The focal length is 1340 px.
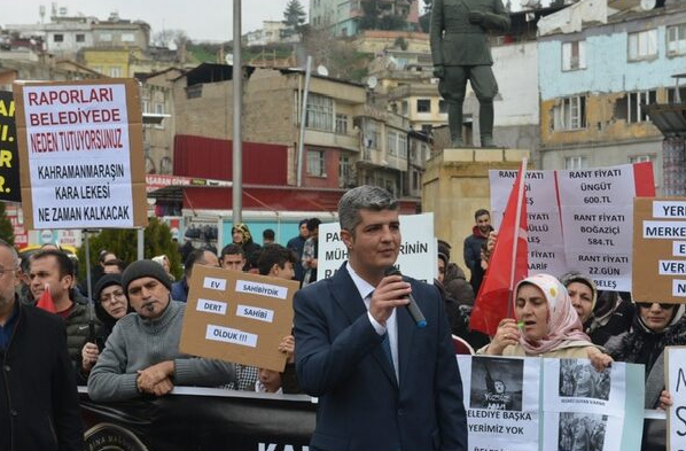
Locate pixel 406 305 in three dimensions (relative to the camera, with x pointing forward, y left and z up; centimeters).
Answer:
(437, -21, -26)

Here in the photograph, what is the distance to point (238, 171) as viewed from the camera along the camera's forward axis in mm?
19653

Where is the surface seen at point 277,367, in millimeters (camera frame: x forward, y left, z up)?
(6603, 325, -701)

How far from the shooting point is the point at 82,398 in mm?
7184

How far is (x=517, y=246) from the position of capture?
7802 millimetres

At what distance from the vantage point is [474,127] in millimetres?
62590

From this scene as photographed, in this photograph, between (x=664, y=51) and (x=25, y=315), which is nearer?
(x=25, y=315)

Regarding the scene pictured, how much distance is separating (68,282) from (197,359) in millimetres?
1439

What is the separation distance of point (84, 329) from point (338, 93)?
64.7 m

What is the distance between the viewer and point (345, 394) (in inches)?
178

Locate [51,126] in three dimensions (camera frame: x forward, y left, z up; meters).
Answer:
(8.64, 1.88, 0.63)

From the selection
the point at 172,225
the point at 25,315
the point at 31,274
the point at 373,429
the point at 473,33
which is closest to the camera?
the point at 373,429

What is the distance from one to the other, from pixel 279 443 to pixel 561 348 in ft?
5.03

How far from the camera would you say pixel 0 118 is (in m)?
9.88

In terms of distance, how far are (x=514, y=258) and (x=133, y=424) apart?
2288mm

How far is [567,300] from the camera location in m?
6.08

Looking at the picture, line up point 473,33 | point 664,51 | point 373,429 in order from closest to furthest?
point 373,429
point 473,33
point 664,51

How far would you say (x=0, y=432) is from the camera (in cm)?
528

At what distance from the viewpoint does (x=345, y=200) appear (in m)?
4.61

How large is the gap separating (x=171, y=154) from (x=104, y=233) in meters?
55.5

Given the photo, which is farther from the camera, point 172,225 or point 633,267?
point 172,225

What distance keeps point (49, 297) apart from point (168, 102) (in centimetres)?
6852

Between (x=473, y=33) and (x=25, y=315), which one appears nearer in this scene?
(x=25, y=315)
